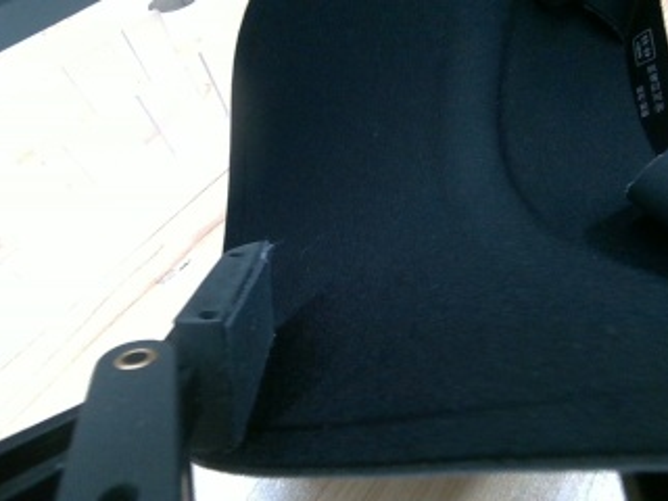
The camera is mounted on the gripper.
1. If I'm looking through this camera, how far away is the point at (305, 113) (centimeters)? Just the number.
18.7
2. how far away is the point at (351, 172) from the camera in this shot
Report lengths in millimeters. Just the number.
176
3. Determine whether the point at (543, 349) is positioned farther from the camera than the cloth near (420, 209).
No
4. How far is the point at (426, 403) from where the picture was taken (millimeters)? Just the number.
84
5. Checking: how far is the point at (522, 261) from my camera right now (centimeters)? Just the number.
12.0
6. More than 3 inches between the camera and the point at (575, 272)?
Yes
